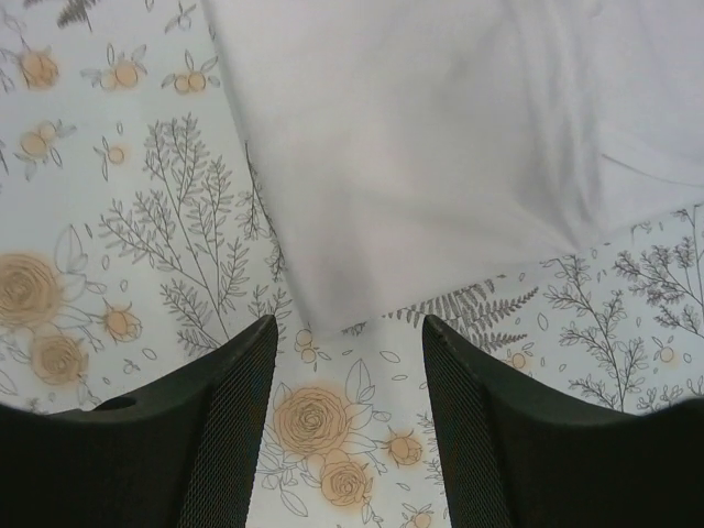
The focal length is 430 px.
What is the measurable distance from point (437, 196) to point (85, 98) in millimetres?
196

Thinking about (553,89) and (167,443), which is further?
(553,89)

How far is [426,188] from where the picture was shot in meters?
0.24

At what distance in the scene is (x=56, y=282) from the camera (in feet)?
0.75

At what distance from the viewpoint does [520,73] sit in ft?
0.80

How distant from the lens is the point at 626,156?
25.1 cm

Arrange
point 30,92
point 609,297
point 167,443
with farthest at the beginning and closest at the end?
point 609,297 > point 30,92 > point 167,443

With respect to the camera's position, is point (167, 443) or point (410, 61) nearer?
point (167, 443)

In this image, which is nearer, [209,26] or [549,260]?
[209,26]

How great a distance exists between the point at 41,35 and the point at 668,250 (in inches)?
14.53

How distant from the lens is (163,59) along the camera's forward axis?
0.747 feet

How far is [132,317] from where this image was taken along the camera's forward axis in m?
0.23

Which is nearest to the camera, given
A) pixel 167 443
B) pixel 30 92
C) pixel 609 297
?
pixel 167 443

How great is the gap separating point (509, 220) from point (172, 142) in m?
0.19

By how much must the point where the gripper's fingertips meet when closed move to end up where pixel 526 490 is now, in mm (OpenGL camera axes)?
(27, -13, 87)

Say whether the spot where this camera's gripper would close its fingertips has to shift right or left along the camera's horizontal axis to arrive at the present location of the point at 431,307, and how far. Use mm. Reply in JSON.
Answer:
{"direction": "right", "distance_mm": 46}

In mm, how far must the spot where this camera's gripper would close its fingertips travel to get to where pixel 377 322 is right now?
97

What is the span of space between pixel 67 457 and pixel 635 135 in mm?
300

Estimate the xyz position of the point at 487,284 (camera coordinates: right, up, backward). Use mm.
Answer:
(78, -9, -248)

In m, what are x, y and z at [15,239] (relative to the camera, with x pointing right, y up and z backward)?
(-0.178, 0.016, -0.226)

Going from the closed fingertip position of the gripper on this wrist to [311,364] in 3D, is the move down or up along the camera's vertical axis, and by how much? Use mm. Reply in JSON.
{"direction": "down", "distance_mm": 34}

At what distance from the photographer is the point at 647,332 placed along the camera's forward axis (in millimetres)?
257

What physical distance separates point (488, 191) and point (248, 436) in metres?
0.19

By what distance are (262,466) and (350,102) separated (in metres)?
0.21

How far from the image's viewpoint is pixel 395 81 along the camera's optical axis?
238 mm

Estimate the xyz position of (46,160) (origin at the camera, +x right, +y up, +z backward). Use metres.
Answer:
(-0.161, 0.057, -0.225)

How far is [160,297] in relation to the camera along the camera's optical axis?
9.19 inches
